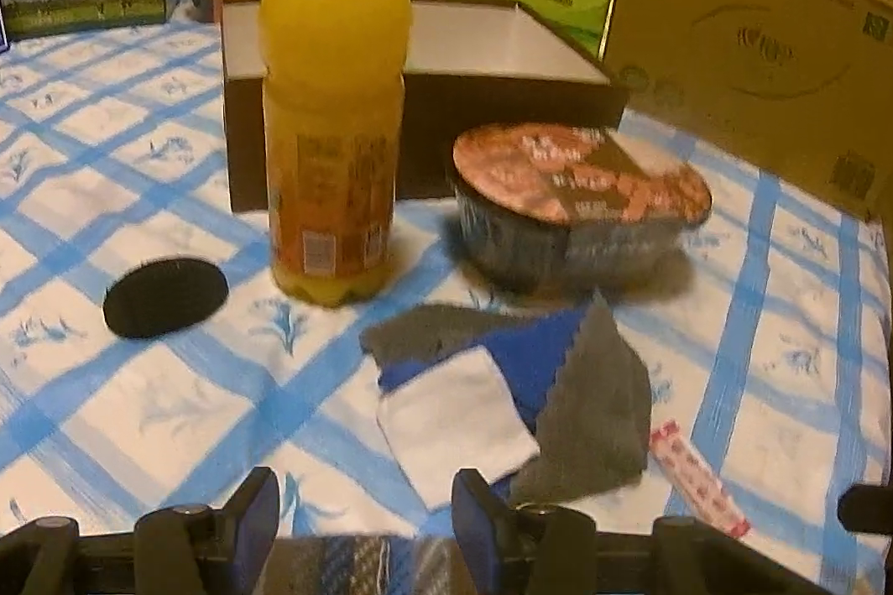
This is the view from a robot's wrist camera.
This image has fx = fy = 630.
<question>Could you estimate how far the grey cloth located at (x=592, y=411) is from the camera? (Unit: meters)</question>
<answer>Relative to the camera, the grey cloth located at (x=592, y=411) sits at a depth of 0.343 meters.</answer>
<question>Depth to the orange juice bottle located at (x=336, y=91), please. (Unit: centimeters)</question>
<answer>Looking through the camera, the orange juice bottle located at (x=336, y=91) is about 32.7 centimeters away.</answer>
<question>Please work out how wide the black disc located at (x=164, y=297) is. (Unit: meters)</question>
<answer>To fit around the black disc located at (x=164, y=297), the fingers should spread 0.091 meters.</answer>
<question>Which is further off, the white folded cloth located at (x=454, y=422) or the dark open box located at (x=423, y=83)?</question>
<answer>Of the two, the white folded cloth located at (x=454, y=422) and the dark open box located at (x=423, y=83), the farther is the dark open box.</answer>
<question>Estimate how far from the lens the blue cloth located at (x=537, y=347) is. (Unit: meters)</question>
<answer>The blue cloth located at (x=537, y=347) sits 0.362 meters from the camera.</answer>
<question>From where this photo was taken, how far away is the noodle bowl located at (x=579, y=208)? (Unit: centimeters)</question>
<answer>The camera is separated from the noodle bowl located at (x=579, y=208) by 38.4 centimeters.</answer>
